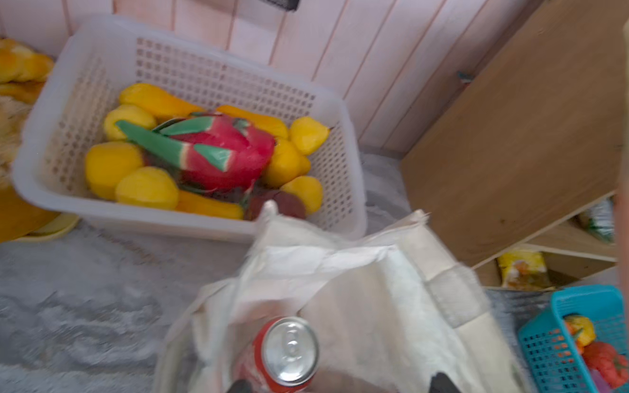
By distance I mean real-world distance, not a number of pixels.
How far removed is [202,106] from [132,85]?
90 mm

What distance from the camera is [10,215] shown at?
12.67 inches

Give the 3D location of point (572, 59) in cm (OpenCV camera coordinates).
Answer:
(31.9, -15.8, 37.4)

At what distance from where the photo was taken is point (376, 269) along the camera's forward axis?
0.276m

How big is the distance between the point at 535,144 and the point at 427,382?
0.324m

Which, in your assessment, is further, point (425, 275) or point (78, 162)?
point (78, 162)

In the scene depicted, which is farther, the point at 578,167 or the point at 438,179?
the point at 438,179

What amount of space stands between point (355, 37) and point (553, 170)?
337mm

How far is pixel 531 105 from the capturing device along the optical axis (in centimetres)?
41.4

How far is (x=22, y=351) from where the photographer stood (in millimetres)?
309

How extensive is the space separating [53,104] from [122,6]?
0.574 ft

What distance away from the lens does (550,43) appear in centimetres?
40.3

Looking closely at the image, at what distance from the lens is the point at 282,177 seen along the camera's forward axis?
1.527 ft

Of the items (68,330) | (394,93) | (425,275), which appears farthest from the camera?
(394,93)

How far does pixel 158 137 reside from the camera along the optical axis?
1.256 feet

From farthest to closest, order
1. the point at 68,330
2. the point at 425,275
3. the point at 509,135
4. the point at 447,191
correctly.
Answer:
the point at 447,191 > the point at 509,135 > the point at 68,330 > the point at 425,275

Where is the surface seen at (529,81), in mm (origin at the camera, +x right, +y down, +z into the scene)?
(298, -148, 424)

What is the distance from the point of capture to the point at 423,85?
601 millimetres

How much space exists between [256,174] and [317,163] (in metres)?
0.133

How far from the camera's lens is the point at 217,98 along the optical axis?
505 mm

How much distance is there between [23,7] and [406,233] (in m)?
0.512

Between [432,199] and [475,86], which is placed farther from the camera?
[432,199]

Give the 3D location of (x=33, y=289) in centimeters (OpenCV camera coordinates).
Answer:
(-27.7, 8.7, 33.7)
